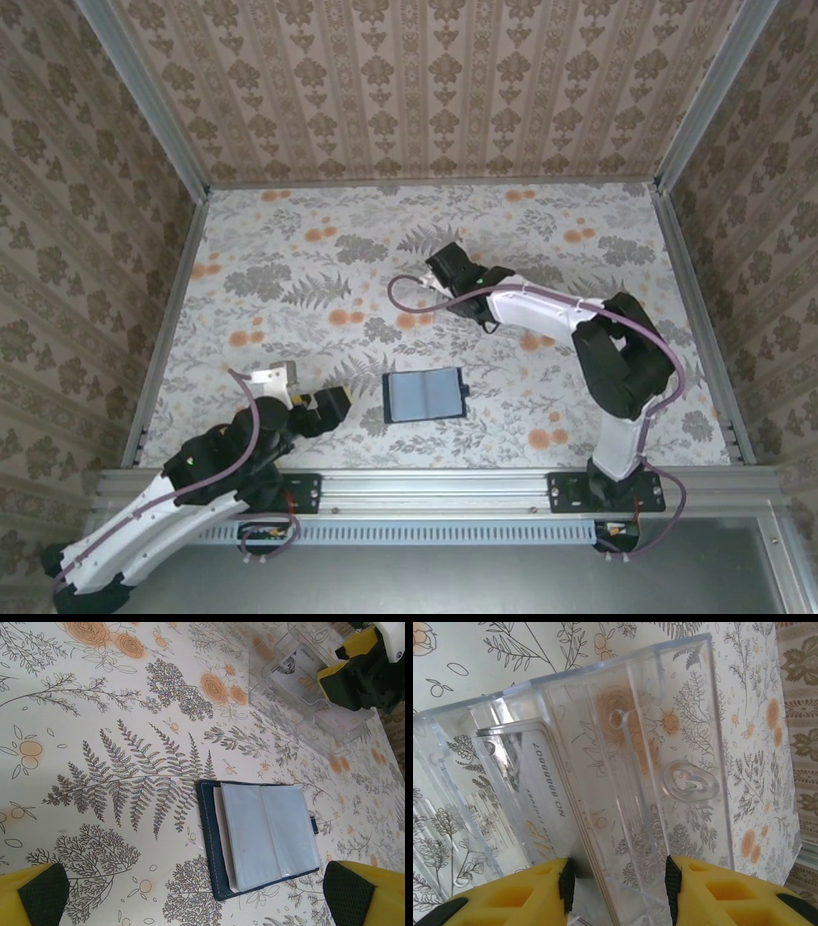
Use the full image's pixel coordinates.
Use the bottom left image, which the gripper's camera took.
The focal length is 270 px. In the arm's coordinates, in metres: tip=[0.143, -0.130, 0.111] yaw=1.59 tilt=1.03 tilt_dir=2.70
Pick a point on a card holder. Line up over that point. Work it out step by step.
Card holder: pixel (262, 841)
Going straight down, the gripper lands at: (99, 885)
Offset right in the picture ≈ 0.148 m
Offset up in the picture ≈ 0.041 m
Picture right, in the arm's axes = (cos(yaw), sin(yaw)) = (cos(1.59), sin(1.59)) = (-0.019, 1.000)
Picture up, in the arm's axes = (-sin(yaw), cos(yaw)) = (-1.000, -0.019)
Move = offset right × picture right + offset up × picture up = 0.148 × (-0.019, 1.000) + 0.041 × (-1.000, -0.019) = (-0.044, 0.147) m
Target = tip + move = (0.143, -0.130) + (-0.044, 0.147) = (0.099, 0.017) m
Distance to move = √((-0.044)² + 0.147²) = 0.153 m
Lined up before the move (within 0.02 m)? 0.153 ≥ 0.02, so no
